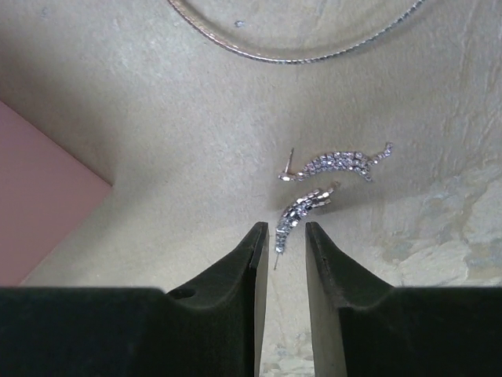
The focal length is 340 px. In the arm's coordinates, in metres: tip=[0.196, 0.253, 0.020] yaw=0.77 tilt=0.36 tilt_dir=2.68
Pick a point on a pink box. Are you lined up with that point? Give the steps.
Pink box: at (26, 192)
Going straight down, the gripper lands at: (290, 212)
Error right in the picture: about -0.098 m
Error up in the picture: about 0.024 m
Picture right, in the arm's axes = (cos(yaw), sin(yaw)) = (cos(0.77), sin(0.77)) = (0.718, 0.696)
Picture up, in the arm's axes = (-sin(yaw), cos(yaw)) = (-0.696, 0.718)
Move = error right * picture right + error up * picture up = -0.098 * (0.718, 0.696) + 0.024 * (-0.696, 0.718) = (-0.087, -0.051) m
New position = tip + move = (0.196, 0.253) + (-0.087, -0.051) = (0.109, 0.202) m
Length of the move = sqrt((-0.087)^2 + (-0.051)^2) = 0.101 m
Lined up (within 0.02 m)? 0.101 >= 0.02, so no
